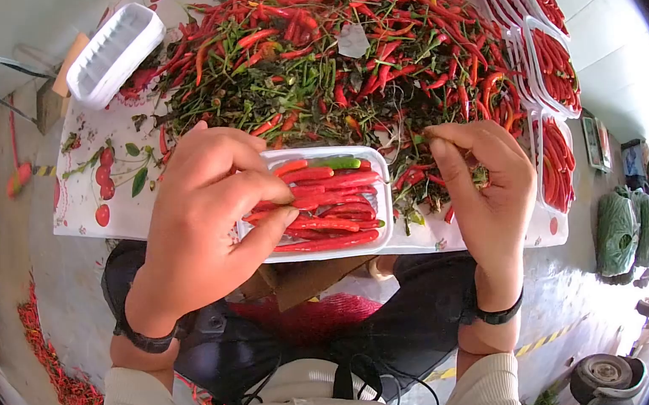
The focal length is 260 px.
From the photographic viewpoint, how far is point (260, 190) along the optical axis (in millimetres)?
145

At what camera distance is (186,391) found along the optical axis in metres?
0.634

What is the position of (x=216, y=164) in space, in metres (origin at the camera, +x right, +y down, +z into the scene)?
(-0.059, -0.021, 0.133)

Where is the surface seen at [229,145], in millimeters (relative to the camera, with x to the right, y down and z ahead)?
(-54, -33, 141)

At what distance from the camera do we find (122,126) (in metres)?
0.218

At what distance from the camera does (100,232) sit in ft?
0.681

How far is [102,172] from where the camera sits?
21.3 centimetres

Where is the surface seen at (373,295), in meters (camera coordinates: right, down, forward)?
(0.152, 0.278, 0.734)

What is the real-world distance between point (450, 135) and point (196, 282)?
0.619 ft

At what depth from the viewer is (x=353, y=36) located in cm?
20.9

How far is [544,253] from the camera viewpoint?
83.4 centimetres

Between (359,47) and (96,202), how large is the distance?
1.062 feet

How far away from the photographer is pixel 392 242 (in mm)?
244

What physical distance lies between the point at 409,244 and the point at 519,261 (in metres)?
0.113

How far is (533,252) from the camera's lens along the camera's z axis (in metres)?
0.816
